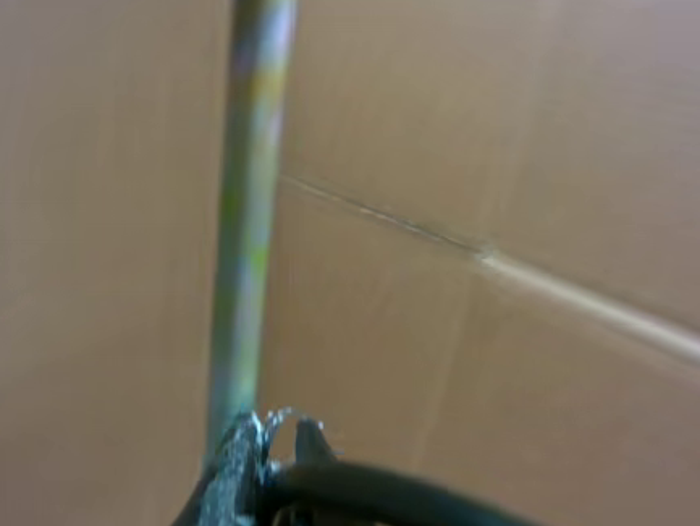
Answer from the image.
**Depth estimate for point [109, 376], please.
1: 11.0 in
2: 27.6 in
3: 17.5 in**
3: 17.5 in

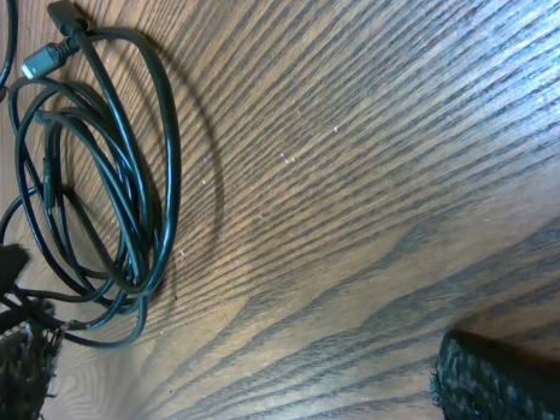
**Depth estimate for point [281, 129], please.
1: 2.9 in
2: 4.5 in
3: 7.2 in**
2: 4.5 in

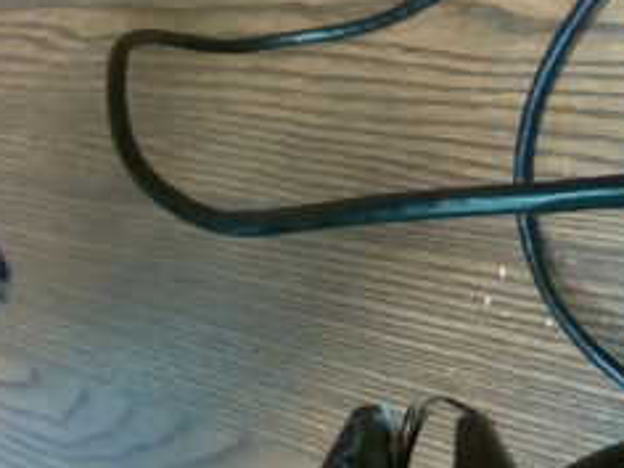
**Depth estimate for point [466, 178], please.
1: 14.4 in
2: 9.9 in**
2: 9.9 in

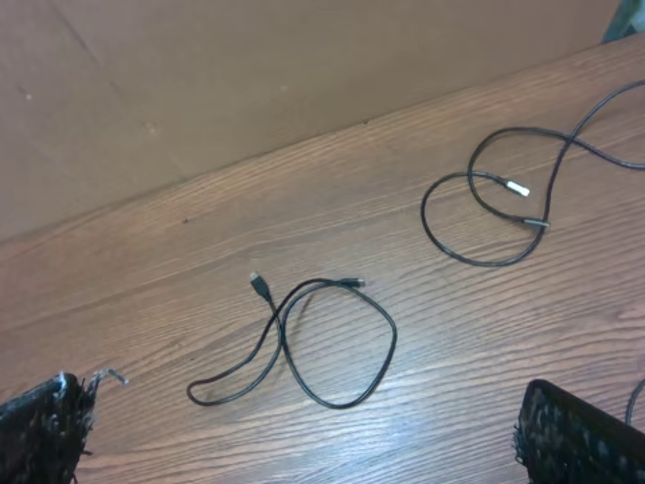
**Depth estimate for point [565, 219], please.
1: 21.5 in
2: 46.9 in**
1: 21.5 in

